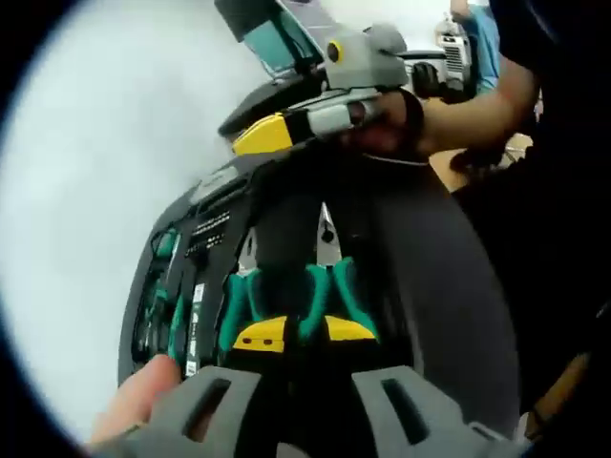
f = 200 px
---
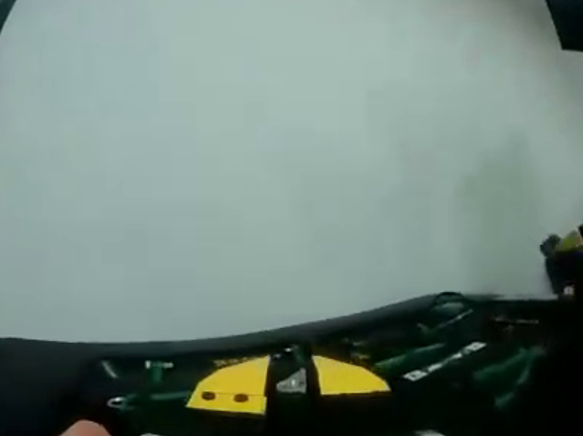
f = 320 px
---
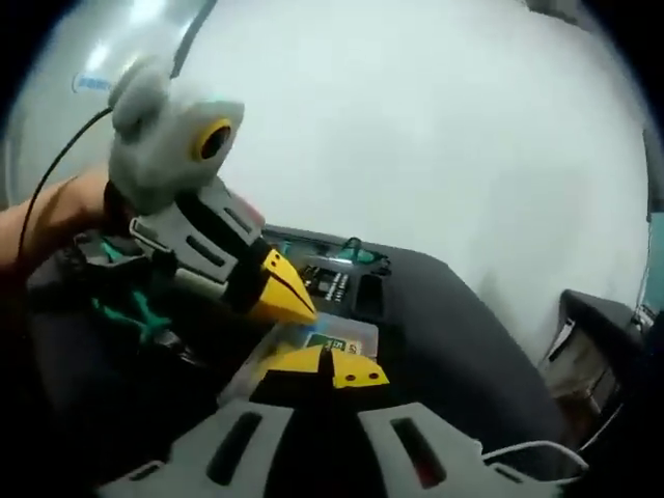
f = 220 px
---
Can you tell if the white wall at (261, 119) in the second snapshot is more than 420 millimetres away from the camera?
Yes
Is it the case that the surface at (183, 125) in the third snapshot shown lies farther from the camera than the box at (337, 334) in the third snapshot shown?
No
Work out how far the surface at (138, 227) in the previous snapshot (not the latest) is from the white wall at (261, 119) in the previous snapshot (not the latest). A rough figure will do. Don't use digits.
Three hundred fifty-three millimetres
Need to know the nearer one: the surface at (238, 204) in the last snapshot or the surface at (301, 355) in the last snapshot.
The surface at (301, 355) in the last snapshot
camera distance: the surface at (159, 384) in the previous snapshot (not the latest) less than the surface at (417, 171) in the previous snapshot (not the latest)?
Yes
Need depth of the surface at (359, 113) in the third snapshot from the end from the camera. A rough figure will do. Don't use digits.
One hundred forty-one millimetres
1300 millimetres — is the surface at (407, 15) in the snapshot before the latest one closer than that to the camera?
Yes
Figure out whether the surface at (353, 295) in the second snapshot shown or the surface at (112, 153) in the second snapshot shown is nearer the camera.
The surface at (112, 153) in the second snapshot shown
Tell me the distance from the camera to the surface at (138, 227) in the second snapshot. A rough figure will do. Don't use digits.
Five hundred sixty-seven millimetres
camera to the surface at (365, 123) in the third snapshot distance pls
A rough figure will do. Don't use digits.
Five hundred sixty-one millimetres
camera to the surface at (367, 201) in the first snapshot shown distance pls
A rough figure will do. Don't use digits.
One hundred sixty millimetres
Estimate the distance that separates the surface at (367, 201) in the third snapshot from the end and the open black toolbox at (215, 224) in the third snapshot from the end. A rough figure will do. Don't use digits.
One hundred ninety-four millimetres
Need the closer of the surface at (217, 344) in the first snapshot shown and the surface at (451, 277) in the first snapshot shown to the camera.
The surface at (451, 277) in the first snapshot shown
